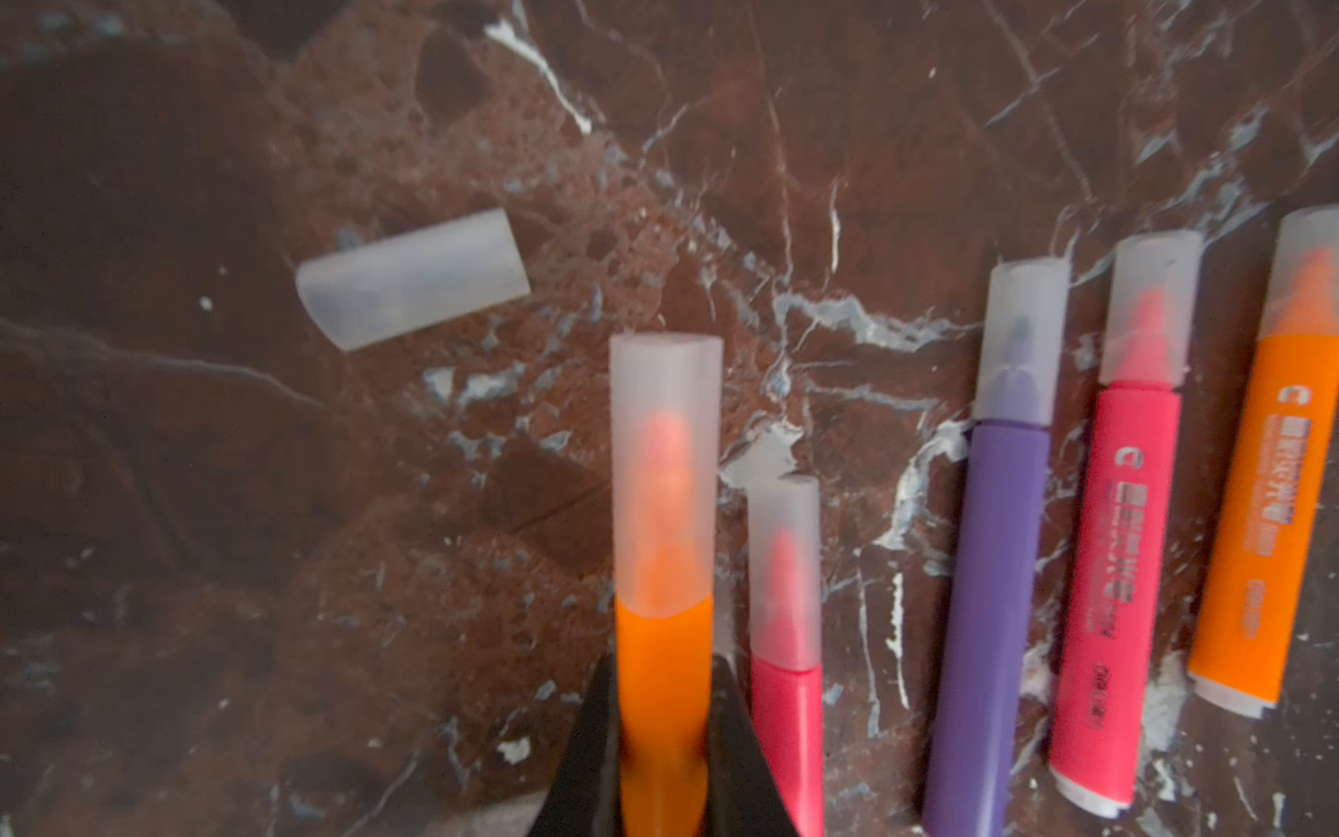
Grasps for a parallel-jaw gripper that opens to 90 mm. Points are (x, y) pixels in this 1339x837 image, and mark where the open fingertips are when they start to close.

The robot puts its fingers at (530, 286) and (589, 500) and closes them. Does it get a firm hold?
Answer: No

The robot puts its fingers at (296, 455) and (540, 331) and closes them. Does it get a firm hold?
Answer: No

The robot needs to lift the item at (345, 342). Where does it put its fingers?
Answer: [[296, 334], [544, 225]]

